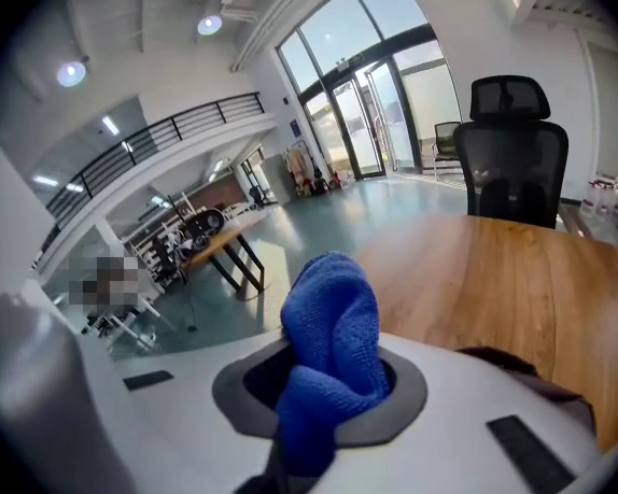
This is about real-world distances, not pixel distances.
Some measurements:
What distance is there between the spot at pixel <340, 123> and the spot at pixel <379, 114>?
1.02 meters
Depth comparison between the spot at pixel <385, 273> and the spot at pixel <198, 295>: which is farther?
the spot at pixel <198, 295>
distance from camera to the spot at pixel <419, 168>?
2.79 meters
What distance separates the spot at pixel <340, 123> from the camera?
3.41 meters
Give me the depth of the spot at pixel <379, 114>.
2.71 meters
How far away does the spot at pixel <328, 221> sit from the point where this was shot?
2.75 meters
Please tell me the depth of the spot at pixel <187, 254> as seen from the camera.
1.31 meters
